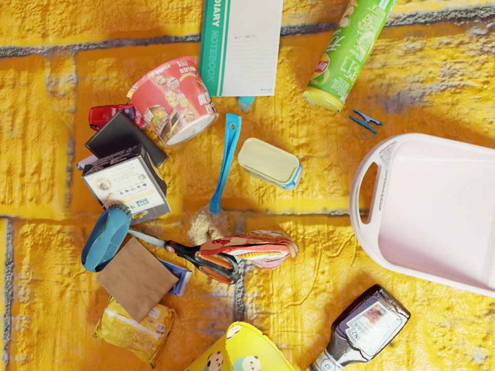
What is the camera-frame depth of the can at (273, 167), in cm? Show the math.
Edges: (240, 150), (300, 177)
Actual size across the view ≈ 11.0 cm
Size in the image = sqrt((300 - 240)^2 + (177 - 150)^2) = 66 px
Focal length ≈ 470 px
Distance from the camera = focal length * actual size / size in the image = 470 * 11.0 / 66 = 78.3 cm
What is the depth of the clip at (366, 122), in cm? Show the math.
Edges: (349, 115), (376, 132)
Actual size across the view ≈ 5.4 cm
Size in the image = sqrt((376 - 349)^2 + (132 - 115)^2) = 32 px
Distance from the camera = focal length * actual size / size in the image = 470 * 5.4 / 32 = 79.3 cm
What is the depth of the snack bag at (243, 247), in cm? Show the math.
Edges: (200, 249), (298, 249)
Actual size across the view ≈ 14.7 cm
Size in the image = 298 - 200 = 98 px
Distance from the camera = focal length * actual size / size in the image = 470 * 14.7 / 98 = 70.5 cm
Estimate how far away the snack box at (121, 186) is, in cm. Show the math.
Edges: (110, 154), (144, 221)
Actual size across the view ≈ 13.2 cm
Size in the image = sqrt((144 - 110)^2 + (221 - 154)^2) = 75 px
Distance from the camera = focal length * actual size / size in the image = 470 * 13.2 / 75 = 82.7 cm
